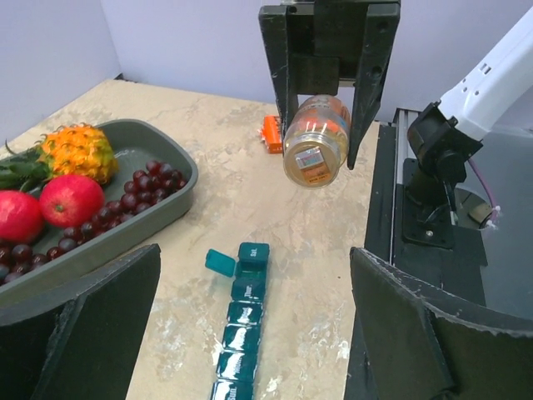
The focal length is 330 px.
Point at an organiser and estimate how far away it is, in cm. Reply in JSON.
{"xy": [239, 333], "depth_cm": 34.9}
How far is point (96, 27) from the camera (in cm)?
78.3
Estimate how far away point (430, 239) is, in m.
0.462
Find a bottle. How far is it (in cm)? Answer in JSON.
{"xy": [315, 142], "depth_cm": 22.1}
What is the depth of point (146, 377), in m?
0.339
